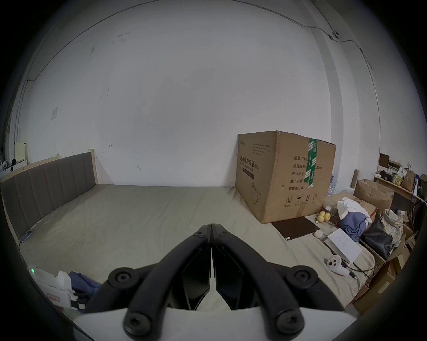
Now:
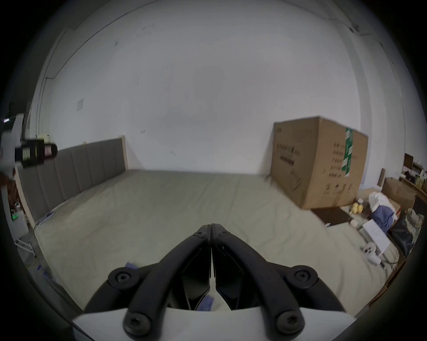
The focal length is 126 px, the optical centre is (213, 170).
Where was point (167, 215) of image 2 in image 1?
[129, 233]
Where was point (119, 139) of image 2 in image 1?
[89, 154]
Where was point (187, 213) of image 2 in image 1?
[147, 231]
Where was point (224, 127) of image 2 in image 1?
[188, 141]
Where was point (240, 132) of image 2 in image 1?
[204, 145]
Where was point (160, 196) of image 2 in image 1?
[125, 213]
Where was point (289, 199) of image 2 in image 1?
[250, 212]
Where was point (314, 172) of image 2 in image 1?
[272, 187]
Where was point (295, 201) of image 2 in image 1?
[255, 214]
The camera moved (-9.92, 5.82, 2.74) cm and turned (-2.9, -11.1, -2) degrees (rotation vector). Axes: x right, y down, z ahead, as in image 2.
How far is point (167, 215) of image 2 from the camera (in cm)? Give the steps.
Match in image 1: (129, 233)
Lens distortion: too large to triangulate
Estimated depth ≈ 52.4 cm
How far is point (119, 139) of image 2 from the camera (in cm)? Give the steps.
Match in image 1: (89, 154)
Lens distortion: too large to triangulate
Estimated depth ≈ 105.7 cm
